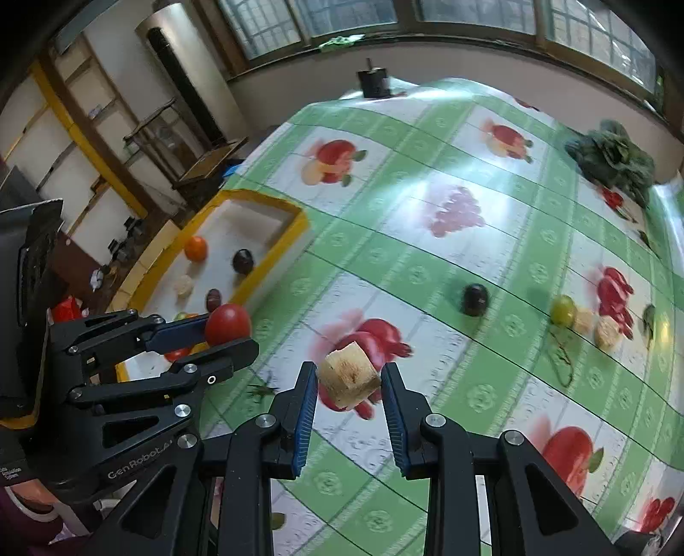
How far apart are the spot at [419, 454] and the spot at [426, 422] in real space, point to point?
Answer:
11mm.
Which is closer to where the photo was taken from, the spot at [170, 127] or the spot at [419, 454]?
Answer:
The spot at [419, 454].
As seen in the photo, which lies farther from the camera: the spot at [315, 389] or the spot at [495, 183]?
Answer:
The spot at [495, 183].
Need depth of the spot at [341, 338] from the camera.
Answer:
235mm.
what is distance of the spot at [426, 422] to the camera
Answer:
74mm.
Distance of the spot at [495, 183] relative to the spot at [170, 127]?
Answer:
1857mm.
